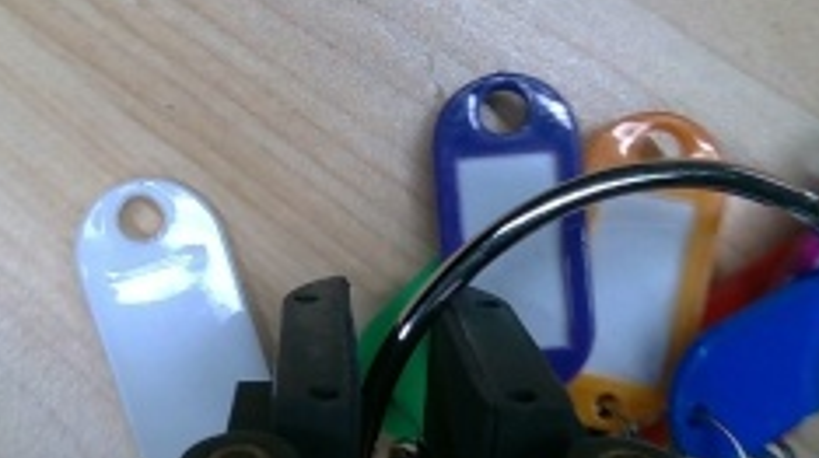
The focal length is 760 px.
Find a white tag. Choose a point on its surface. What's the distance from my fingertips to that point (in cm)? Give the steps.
Where the fingertips would meet: at (387, 362), depth ≈ 11.2 cm
White tag: at (162, 291), depth ≈ 11.3 cm
Forward = object depth - fingertip depth = 11.3 - 11.2 = 0.1 cm
Right of the fingertips ≈ -3.3 cm
Down from the fingertips ≈ -1.0 cm
Straight-line distance = sqrt(forward^2 + right^2 + down^2) = sqrt(0.1^2 + (-3.3)^2 + (-1.0)^2) = 3.4 cm
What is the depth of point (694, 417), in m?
0.105
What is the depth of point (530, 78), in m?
0.114
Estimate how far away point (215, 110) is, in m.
0.114
